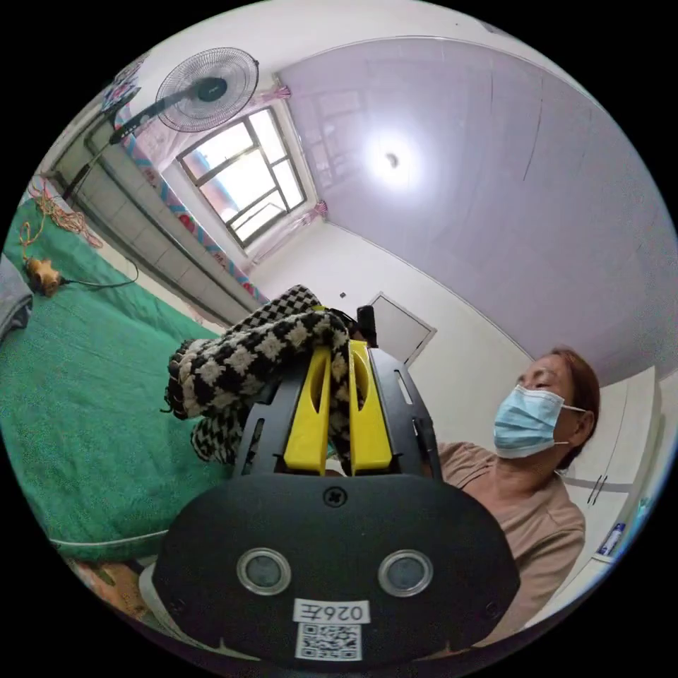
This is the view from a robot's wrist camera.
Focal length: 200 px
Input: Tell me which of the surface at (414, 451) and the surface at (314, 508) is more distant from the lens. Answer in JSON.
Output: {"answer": "surface at (414, 451)"}
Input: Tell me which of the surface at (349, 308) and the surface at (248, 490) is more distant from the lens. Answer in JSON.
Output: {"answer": "surface at (349, 308)"}
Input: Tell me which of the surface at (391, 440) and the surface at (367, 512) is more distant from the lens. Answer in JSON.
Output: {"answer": "surface at (391, 440)"}
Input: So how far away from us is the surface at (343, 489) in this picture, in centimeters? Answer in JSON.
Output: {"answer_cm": 4.8}
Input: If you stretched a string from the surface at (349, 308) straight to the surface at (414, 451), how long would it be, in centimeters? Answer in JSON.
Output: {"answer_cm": 346.2}
